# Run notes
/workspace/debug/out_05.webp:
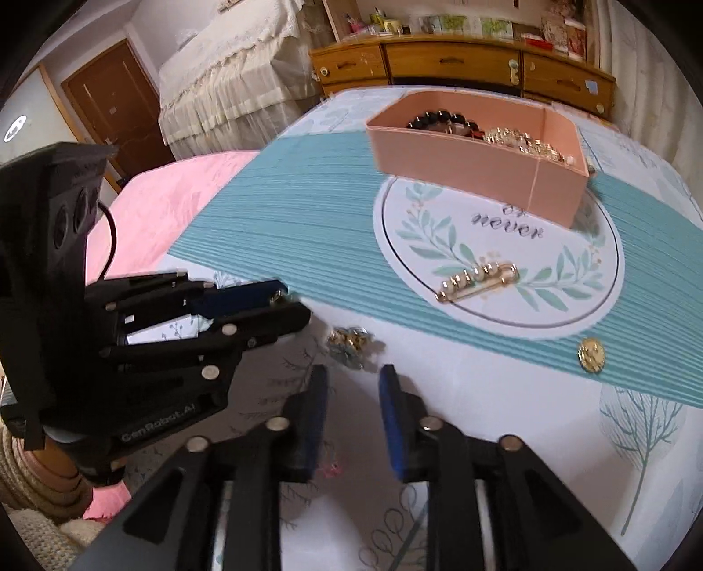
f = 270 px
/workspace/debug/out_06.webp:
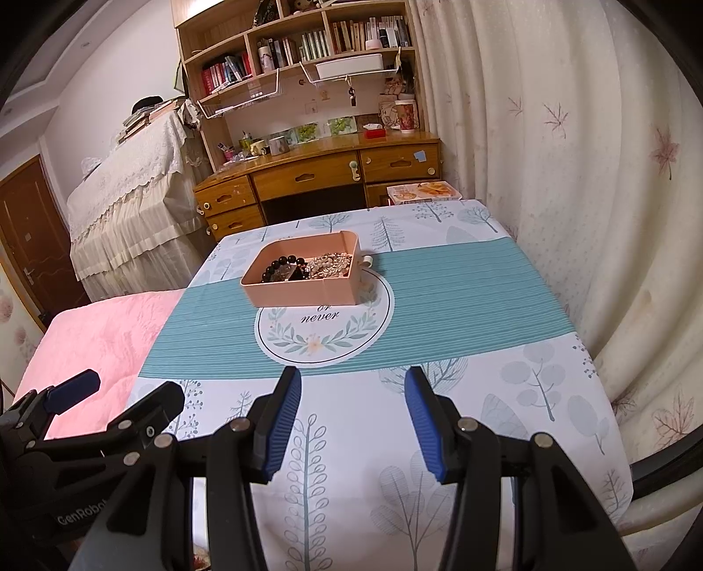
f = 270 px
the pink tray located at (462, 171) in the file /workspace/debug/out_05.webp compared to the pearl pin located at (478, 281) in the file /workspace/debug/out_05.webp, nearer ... pearl pin
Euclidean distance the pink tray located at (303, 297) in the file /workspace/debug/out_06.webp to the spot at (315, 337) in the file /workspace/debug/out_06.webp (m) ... 0.068
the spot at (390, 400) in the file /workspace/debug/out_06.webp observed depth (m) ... 0.262
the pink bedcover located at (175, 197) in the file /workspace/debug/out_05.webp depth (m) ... 0.659
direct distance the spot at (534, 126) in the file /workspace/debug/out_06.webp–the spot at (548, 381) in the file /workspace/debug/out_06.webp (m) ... 0.419
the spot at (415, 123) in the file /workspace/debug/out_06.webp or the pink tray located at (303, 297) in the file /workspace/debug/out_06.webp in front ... pink tray located at (303, 297) in the file /workspace/debug/out_06.webp
